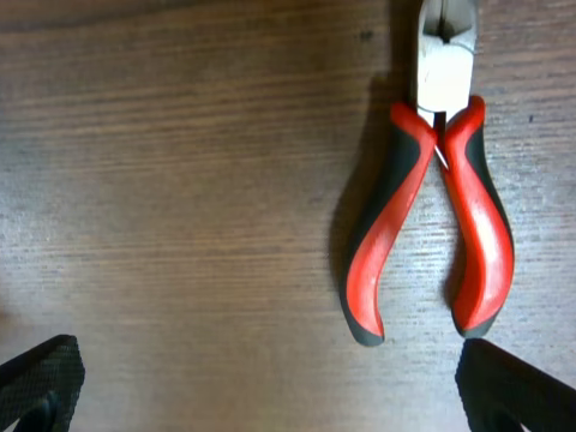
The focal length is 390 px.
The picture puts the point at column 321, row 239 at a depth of 0.127 m.
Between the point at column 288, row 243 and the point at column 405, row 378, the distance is 0.085 m.
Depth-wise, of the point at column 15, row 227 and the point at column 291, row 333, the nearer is the point at column 15, row 227.
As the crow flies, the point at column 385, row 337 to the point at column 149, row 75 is 0.123 m.
